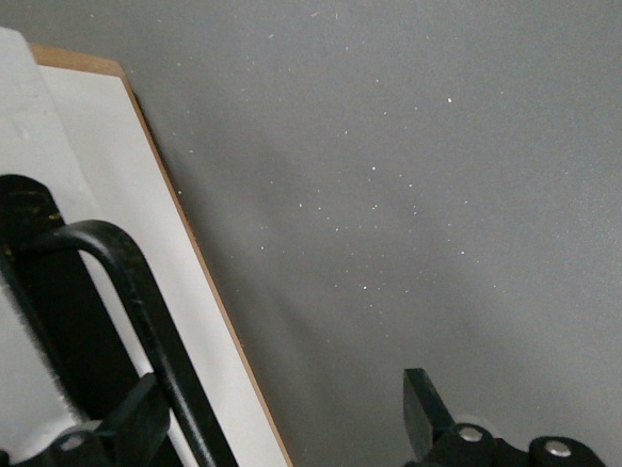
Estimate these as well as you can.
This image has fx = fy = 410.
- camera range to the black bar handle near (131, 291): 126 mm
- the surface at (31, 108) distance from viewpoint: 158 mm
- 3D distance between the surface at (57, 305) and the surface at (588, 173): 280 mm
